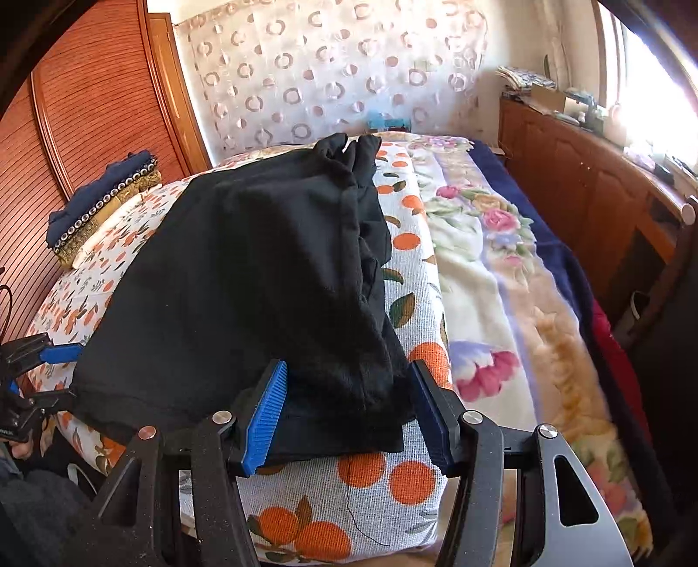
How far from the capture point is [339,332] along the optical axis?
5.49 inches

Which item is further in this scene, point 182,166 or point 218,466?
point 182,166

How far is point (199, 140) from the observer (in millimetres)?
1844

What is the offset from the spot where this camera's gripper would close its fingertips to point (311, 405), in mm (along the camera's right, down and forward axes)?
(-18, 15, 0)

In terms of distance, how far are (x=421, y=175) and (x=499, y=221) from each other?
1.217 feet

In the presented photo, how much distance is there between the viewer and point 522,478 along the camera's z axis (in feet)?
0.198

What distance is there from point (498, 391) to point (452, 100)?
2045mm

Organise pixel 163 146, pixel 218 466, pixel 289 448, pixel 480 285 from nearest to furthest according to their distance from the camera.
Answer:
pixel 218 466 < pixel 289 448 < pixel 480 285 < pixel 163 146

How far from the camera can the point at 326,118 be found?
69.44 inches

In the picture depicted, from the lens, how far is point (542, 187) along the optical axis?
1.197 metres

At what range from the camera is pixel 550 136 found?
97.7 centimetres

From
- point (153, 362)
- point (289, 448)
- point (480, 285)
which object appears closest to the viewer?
point (289, 448)

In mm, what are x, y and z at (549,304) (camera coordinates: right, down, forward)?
(425, 5, 458)

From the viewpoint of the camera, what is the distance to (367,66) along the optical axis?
1429 mm

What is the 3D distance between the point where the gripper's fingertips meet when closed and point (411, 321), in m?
0.054

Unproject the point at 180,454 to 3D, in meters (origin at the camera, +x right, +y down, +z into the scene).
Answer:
(-0.052, 0.047, 0.064)

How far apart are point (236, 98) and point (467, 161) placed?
186.2 centimetres

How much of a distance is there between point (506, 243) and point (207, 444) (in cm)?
72.8

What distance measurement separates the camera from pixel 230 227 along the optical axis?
0.685 feet

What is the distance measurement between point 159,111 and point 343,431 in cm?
158.6

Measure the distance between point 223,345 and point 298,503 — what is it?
106mm

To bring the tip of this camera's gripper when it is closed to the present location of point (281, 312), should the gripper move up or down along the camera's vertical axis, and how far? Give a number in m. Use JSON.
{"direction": "up", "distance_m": 0.031}

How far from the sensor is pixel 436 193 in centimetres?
80.0

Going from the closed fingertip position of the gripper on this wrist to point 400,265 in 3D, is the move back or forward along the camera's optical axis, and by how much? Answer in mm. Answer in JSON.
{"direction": "forward", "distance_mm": 62}

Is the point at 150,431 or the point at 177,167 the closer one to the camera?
the point at 150,431

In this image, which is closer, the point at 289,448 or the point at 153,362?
the point at 289,448

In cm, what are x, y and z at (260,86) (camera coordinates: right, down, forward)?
(-66.4, -167.5, 156.2)
